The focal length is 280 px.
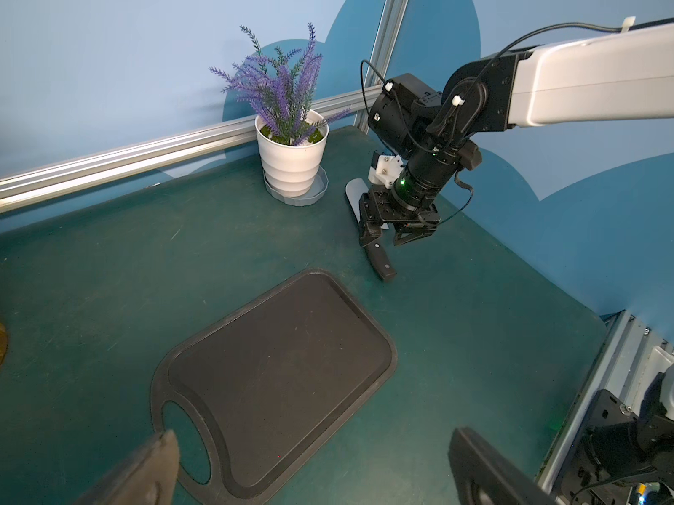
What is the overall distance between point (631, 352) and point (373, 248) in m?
0.438

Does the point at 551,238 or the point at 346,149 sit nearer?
the point at 551,238

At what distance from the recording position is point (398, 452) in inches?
13.40

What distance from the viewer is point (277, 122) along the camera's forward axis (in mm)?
443

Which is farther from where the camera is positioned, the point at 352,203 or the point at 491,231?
the point at 491,231

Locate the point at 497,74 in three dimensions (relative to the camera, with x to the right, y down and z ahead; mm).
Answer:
(140, -146, 267)

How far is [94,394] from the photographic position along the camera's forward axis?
0.294 metres

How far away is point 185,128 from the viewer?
0.489 meters

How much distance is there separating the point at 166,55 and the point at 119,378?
1.387 ft

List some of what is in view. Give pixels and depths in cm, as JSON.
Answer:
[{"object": "counter", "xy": [90, 285], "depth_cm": 36.2}]

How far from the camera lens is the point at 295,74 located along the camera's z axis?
1.418ft

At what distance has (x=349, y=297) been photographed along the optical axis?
446 mm

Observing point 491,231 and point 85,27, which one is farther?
point 491,231

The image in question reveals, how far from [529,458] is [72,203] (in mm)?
742

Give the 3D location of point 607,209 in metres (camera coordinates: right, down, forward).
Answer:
(0.427, -0.063, 0.487)

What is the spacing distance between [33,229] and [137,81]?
257 mm

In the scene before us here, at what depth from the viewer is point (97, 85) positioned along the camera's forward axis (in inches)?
14.84

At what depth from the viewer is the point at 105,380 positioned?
0.998 ft
